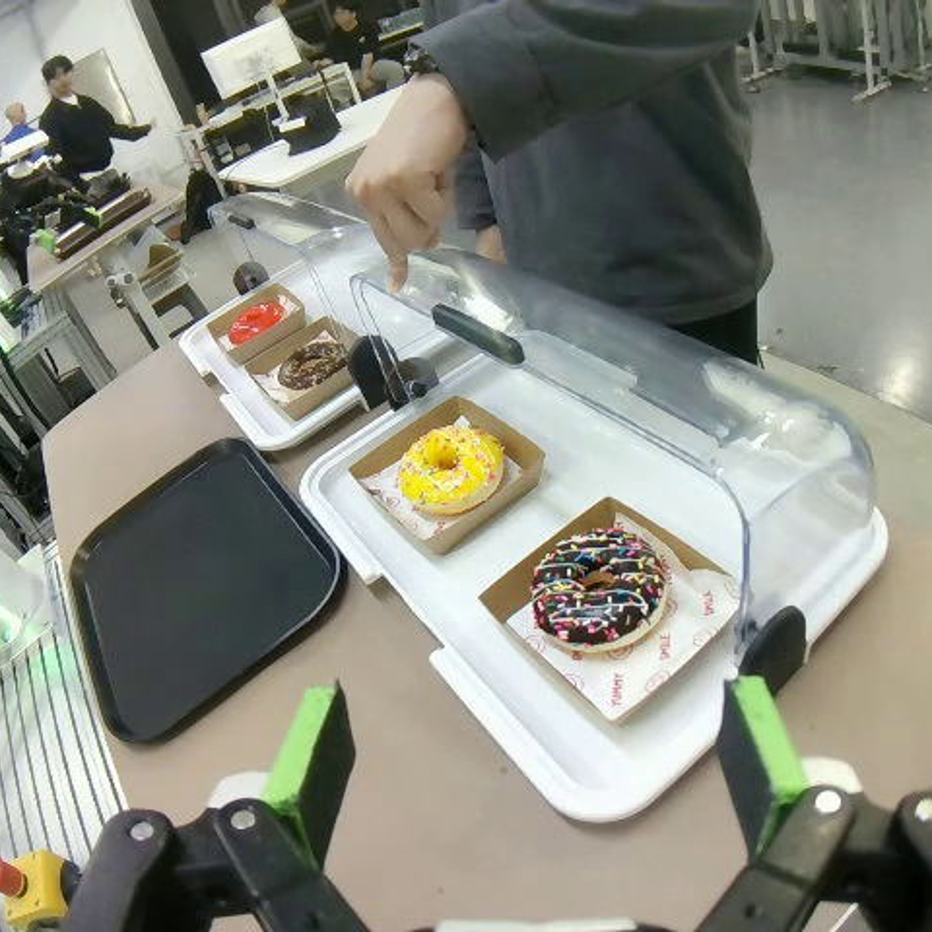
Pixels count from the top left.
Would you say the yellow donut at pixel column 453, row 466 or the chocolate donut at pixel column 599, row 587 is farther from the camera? the yellow donut
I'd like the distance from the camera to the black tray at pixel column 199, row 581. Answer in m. 0.630 m
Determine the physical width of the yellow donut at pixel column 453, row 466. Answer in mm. 90 mm
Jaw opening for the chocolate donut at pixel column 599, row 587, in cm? 8.9 cm
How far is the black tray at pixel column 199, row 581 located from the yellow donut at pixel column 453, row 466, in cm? 27.5 cm
